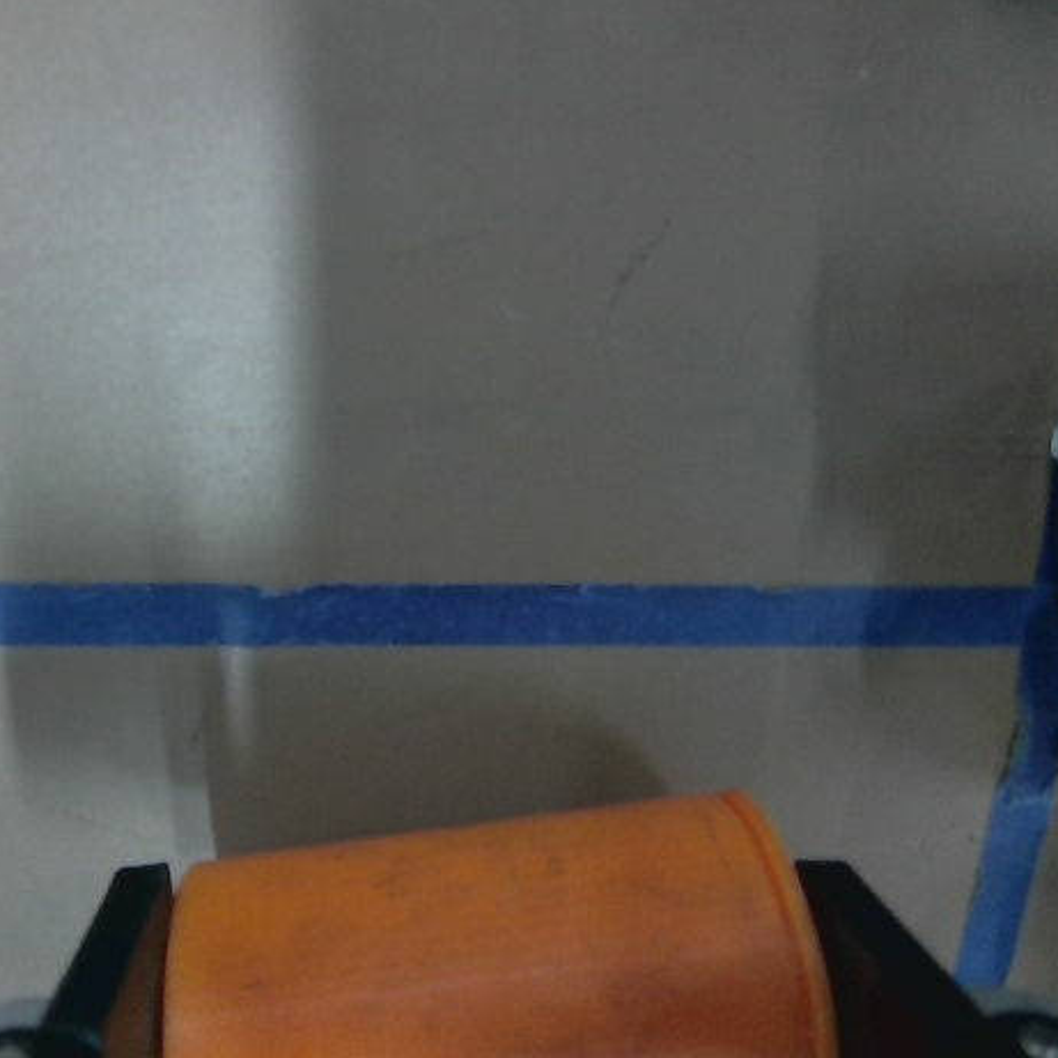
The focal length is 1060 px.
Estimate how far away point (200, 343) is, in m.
0.145
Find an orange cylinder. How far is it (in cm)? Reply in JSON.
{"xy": [627, 930], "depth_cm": 12.8}
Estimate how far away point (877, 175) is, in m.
0.142
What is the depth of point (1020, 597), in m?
0.161
